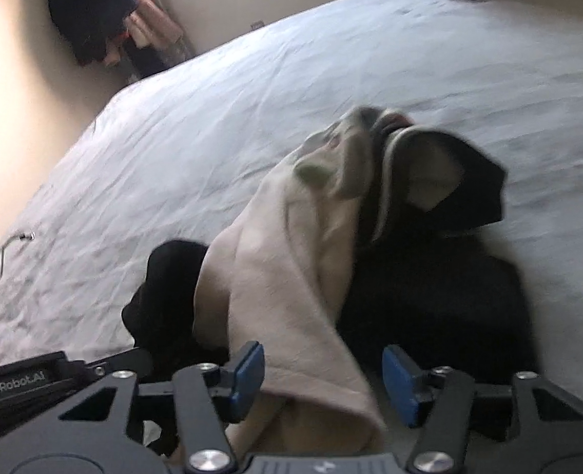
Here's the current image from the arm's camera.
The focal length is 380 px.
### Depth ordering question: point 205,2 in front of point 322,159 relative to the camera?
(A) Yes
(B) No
B

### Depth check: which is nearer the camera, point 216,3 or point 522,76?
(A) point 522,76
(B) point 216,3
A

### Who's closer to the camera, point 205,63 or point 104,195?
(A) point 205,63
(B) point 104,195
B

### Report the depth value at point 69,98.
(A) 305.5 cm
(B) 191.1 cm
B

